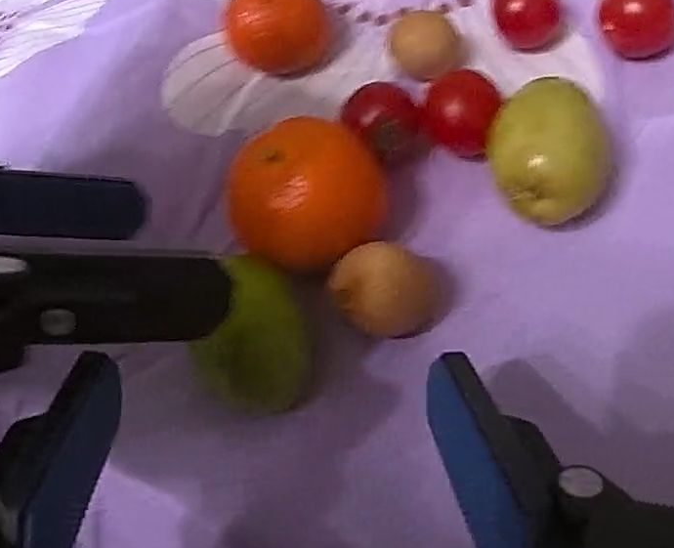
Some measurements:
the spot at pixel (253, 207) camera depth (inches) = 6.2
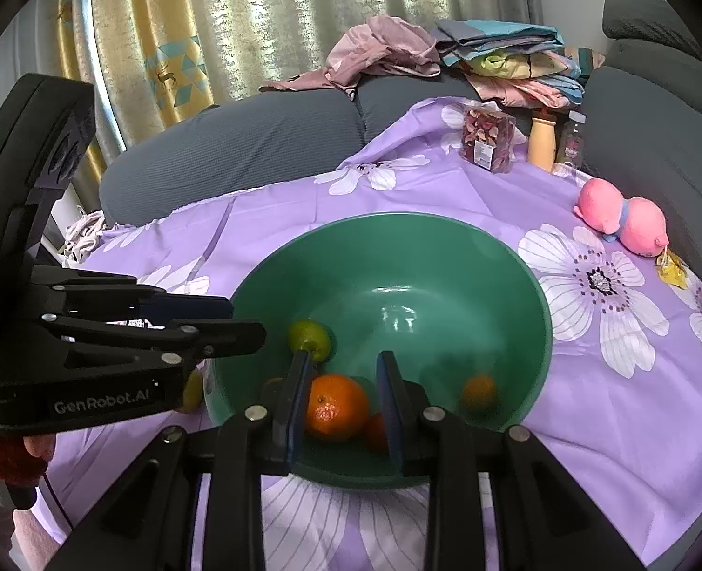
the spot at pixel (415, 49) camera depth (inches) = 16.5
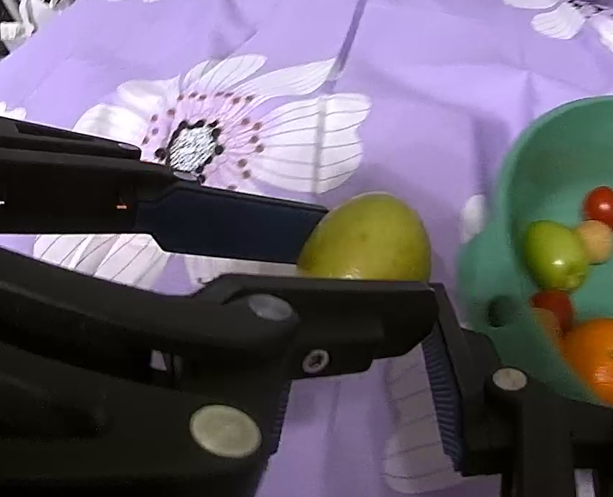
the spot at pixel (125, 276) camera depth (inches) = 9.7
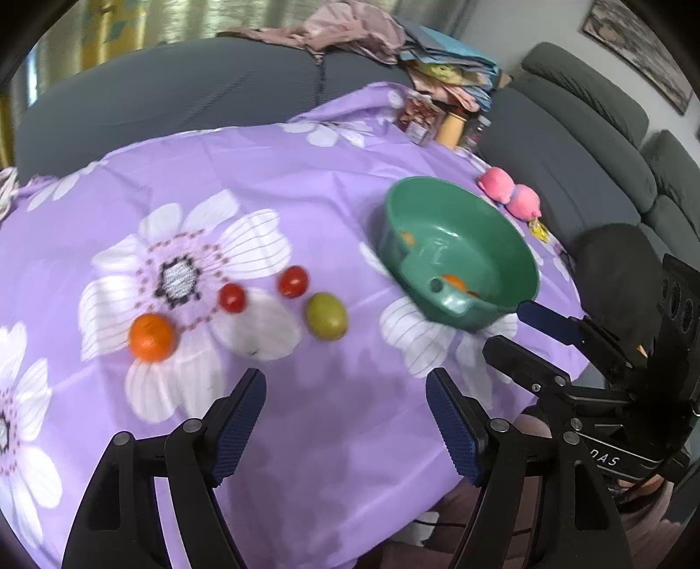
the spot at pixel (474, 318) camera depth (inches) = 9.0
